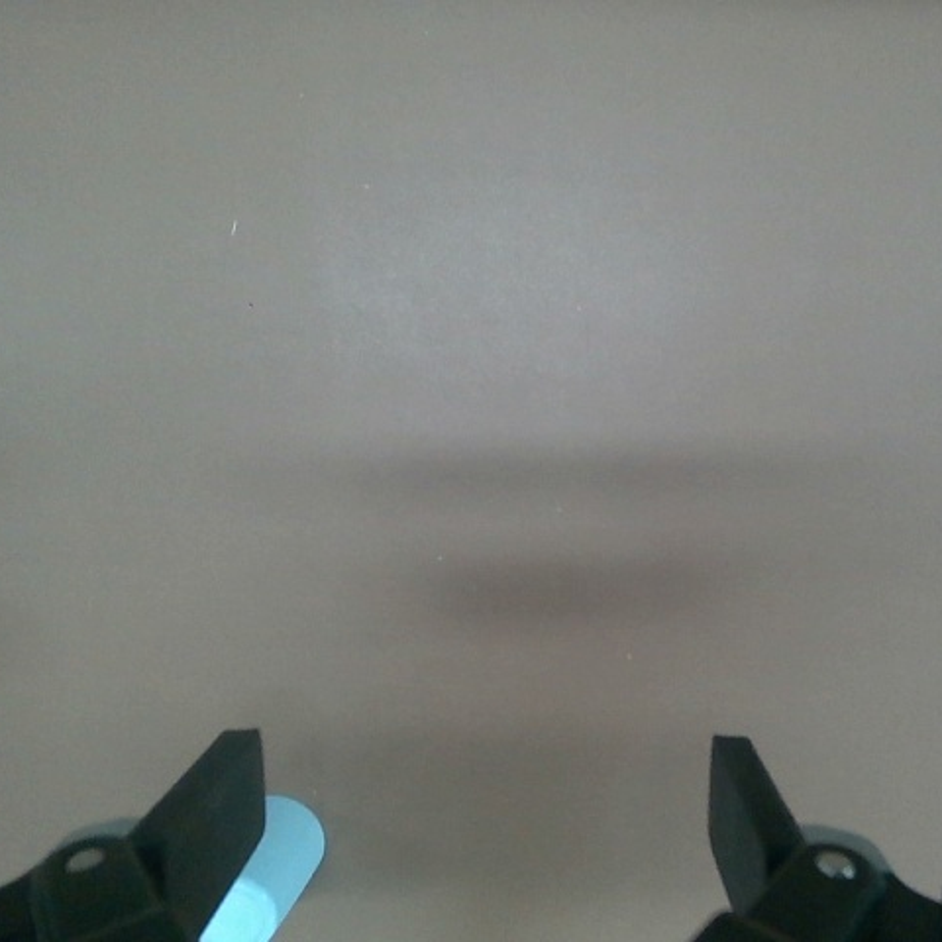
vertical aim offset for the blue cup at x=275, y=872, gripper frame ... Down by 0.240 meters
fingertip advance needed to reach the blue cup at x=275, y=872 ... 0.308 meters
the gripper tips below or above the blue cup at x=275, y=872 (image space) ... Above
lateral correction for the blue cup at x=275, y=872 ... Left by 0.163 meters
